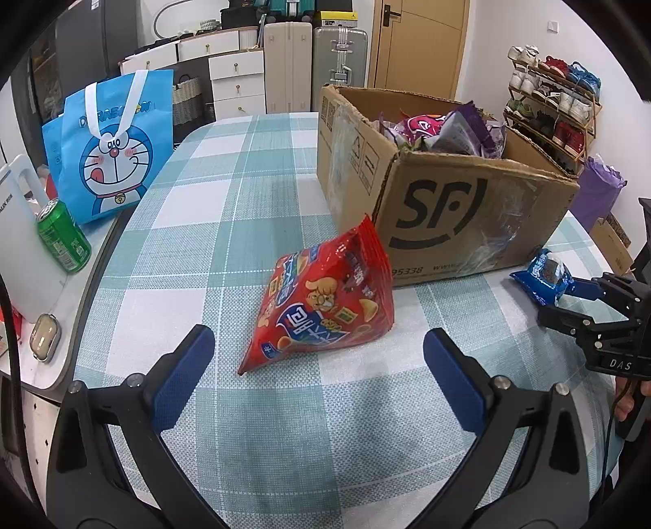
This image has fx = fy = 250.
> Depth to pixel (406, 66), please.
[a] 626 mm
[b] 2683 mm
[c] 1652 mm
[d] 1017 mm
[c] 1652 mm
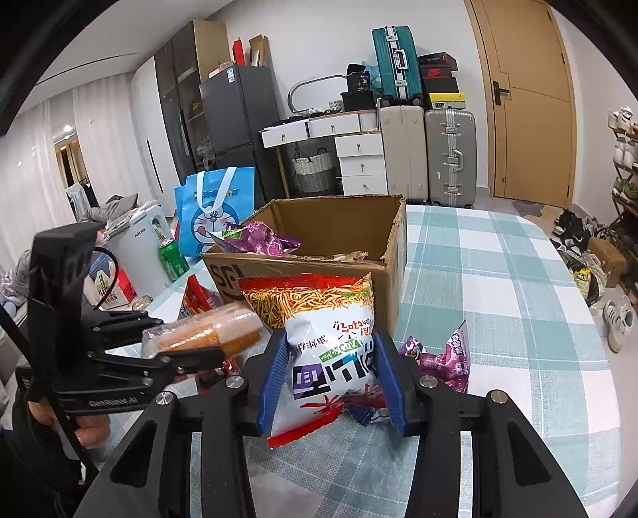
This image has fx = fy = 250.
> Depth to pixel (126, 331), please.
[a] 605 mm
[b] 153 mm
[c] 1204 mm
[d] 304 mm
[b] 153 mm
